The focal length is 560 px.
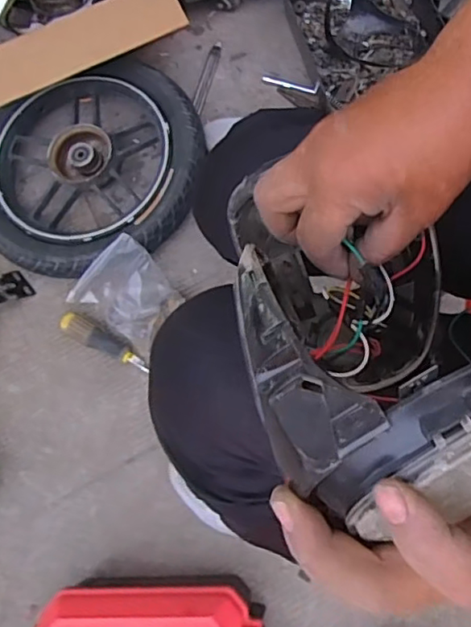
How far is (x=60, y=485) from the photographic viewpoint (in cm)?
88.1

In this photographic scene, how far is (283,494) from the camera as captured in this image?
0.227 m

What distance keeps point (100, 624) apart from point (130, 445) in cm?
21.0

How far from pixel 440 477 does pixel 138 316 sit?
0.680 m

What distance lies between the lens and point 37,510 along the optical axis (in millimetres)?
884

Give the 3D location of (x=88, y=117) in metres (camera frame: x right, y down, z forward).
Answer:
(-0.242, -0.334, 0.932)

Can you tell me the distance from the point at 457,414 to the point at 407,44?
2.651 feet

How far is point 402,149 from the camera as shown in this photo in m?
0.238

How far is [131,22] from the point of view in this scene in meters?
0.801

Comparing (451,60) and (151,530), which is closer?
(451,60)

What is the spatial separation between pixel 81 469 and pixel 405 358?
647 mm

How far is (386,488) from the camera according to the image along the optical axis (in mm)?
195

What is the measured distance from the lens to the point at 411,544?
0.192 metres

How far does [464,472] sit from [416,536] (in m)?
0.028

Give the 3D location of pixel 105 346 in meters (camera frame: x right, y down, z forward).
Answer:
(-0.182, 0.037, 0.866)

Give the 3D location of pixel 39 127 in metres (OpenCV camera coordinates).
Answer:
(-0.313, -0.309, 0.919)

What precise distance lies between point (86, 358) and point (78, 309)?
7.4cm

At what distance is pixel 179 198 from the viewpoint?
823mm

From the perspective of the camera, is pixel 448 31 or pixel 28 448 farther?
pixel 28 448

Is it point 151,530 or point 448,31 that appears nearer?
point 448,31

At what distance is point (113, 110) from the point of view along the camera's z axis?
3.051 feet
